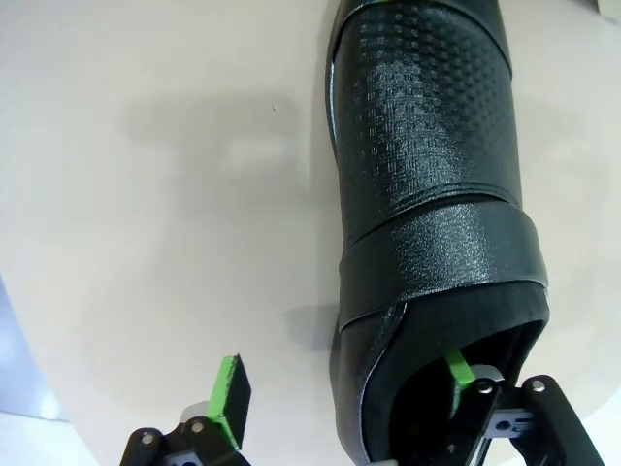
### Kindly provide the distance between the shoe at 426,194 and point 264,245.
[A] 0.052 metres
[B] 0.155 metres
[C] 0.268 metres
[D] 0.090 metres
D

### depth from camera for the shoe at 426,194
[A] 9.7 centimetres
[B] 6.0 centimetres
A

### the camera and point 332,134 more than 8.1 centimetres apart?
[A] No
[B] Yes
B

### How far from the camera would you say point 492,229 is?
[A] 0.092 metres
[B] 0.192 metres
A

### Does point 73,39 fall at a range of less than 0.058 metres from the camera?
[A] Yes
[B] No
B

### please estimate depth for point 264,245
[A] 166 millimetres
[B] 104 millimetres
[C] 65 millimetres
A

